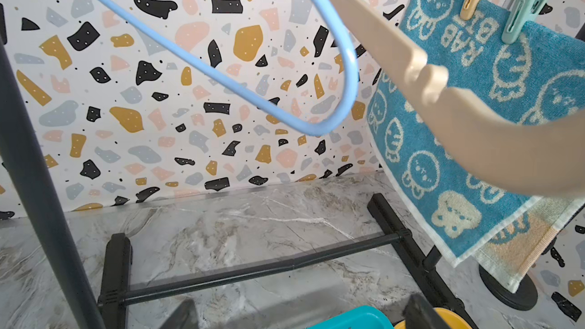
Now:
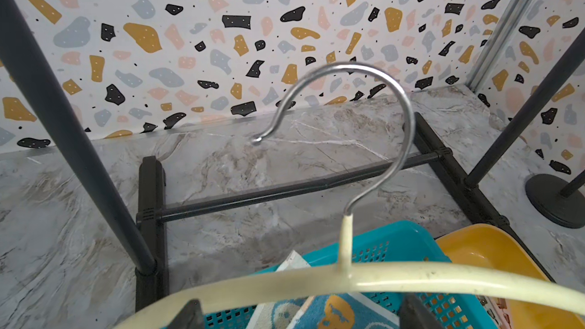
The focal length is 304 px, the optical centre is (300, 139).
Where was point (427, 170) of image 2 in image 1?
[390, 250]
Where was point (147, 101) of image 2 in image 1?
[122, 176]
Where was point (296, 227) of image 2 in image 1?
[262, 310]
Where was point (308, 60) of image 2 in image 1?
[281, 142]
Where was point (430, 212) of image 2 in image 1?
[392, 294]
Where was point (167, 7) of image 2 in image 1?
[154, 95]
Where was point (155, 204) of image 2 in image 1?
[119, 285]
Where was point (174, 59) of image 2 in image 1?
[154, 138]
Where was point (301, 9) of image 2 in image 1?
[276, 99]
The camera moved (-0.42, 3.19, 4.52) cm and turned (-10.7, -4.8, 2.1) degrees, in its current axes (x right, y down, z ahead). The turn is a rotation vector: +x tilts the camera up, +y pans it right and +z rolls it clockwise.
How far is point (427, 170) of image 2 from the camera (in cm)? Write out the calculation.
Match in image 1: (390, 250)
Lens distortion: small, but non-square pixels can throw off triangulation
Estimated depth ≈ 63.7 cm
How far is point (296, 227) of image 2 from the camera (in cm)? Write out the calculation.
Match in image 1: (262, 310)
Lens distortion: small, but non-square pixels can throw off triangulation
Estimated depth ≈ 51.8 cm
